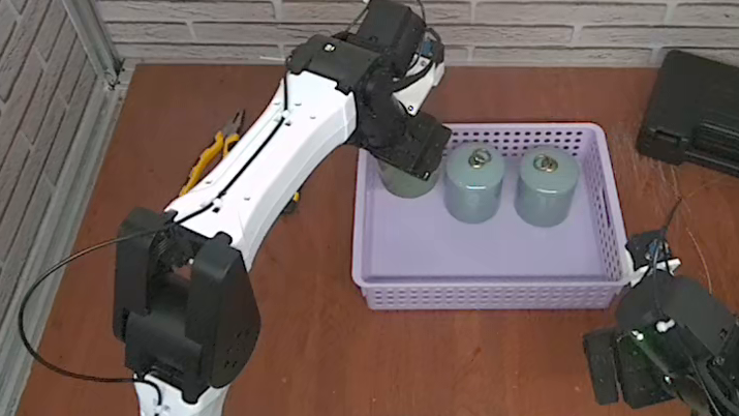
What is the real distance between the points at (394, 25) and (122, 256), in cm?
32.6
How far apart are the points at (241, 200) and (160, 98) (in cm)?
71.8
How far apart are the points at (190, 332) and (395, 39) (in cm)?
33.5
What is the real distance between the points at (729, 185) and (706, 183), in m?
0.032
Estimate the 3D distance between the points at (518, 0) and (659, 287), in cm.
68.8
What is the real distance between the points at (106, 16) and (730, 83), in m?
0.998
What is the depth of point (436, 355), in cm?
92.4
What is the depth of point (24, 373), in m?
0.914
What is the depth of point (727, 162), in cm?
106.7
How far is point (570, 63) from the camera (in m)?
1.257
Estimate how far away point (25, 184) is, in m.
1.031
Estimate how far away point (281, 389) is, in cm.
89.4
